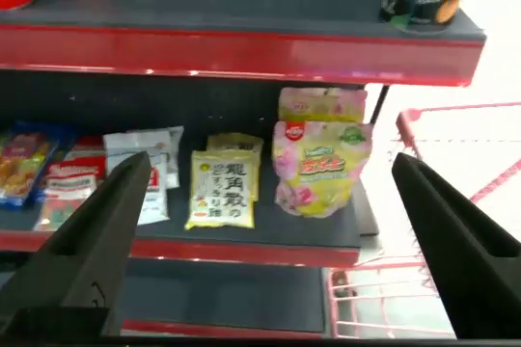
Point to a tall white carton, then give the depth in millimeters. Not in frame.
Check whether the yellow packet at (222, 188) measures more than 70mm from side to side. Yes.
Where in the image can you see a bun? Can't see any bun.
